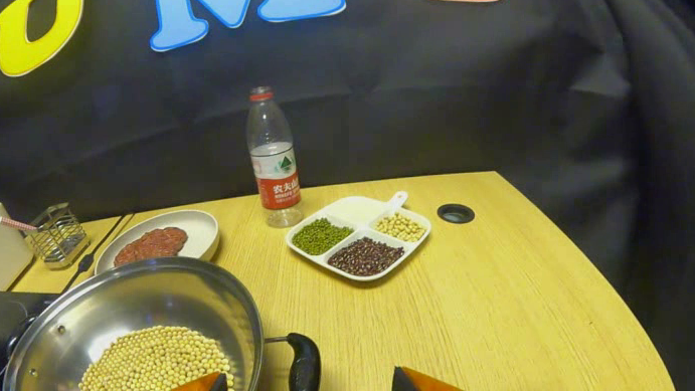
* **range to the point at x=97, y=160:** 53 centimetres.
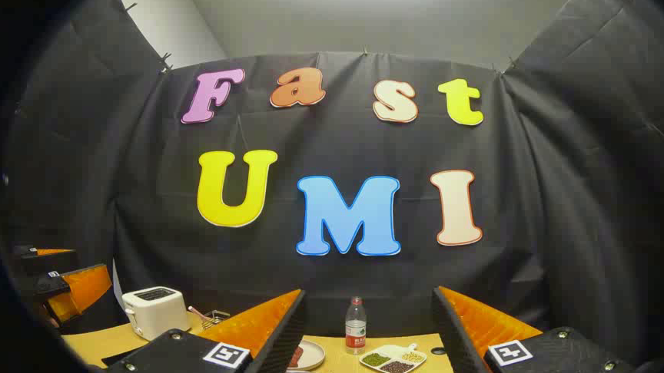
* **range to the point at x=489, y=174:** 80 centimetres.
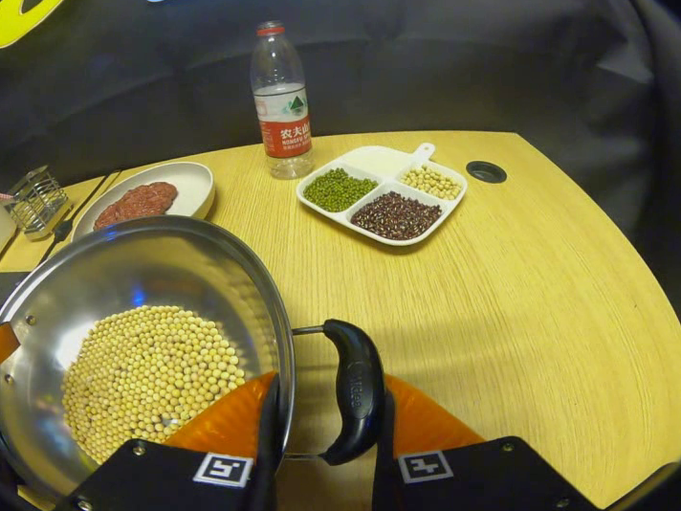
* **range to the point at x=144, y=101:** 38 centimetres.
